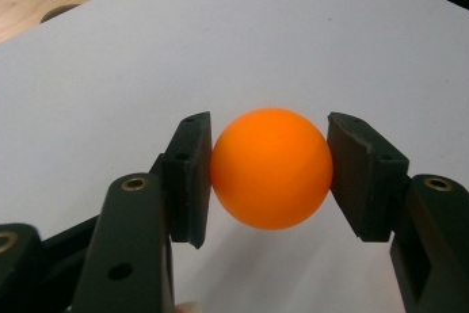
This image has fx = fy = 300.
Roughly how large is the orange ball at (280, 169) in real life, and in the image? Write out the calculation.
Real span: about 3.9 cm
Edges: (210, 169), (331, 169)
Span in pixels = 331 - 210 = 121 px
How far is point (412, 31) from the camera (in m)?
0.25
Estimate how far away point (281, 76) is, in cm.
20.9
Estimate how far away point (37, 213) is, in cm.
14.4
